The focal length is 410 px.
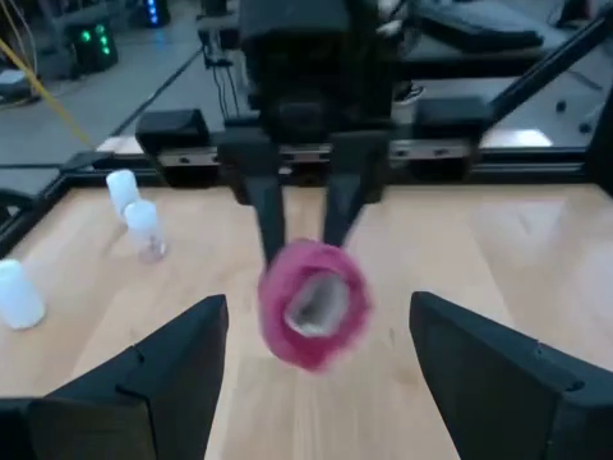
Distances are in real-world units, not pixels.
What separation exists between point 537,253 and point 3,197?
2.074 ft

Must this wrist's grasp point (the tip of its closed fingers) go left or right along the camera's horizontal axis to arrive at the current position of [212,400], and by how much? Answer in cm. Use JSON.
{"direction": "left", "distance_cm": 2.4}

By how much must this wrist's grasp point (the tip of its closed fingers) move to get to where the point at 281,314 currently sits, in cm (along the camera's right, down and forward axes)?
(-1.2, 0.8, 2.8)

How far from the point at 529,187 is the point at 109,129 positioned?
306.0 centimetres

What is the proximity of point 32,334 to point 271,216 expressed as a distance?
0.988 ft

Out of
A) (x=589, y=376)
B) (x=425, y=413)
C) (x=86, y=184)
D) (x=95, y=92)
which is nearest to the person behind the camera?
(x=589, y=376)

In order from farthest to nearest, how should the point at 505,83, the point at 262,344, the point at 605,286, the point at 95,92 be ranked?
1. the point at 95,92
2. the point at 505,83
3. the point at 605,286
4. the point at 262,344

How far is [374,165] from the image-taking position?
0.211 meters

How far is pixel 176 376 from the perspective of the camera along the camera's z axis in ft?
0.219

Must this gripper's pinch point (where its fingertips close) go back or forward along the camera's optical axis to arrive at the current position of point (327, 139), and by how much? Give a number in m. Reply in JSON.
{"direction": "forward", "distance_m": 0.115}

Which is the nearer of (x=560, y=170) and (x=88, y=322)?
(x=88, y=322)

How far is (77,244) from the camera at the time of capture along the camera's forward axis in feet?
1.535

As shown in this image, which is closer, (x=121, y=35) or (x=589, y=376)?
(x=589, y=376)

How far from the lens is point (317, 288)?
0.466ft

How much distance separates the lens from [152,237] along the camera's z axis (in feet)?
1.419

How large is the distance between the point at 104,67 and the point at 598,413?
510.9 cm

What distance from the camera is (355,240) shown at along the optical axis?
0.464m

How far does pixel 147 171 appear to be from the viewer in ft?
1.906

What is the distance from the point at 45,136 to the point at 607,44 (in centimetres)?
336.0

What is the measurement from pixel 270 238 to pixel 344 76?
0.091m

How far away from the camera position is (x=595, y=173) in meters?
0.546

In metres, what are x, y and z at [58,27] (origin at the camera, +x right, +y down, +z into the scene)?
(-2.424, -1.976, 3.875)

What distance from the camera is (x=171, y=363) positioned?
2.59 inches

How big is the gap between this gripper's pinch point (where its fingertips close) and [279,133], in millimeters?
136

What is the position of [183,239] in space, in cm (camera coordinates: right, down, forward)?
(-14.4, 1.1, 47.4)

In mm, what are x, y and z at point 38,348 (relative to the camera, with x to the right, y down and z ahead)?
(-236, 104, 348)

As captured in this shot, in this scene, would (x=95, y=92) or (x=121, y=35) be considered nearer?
(x=95, y=92)
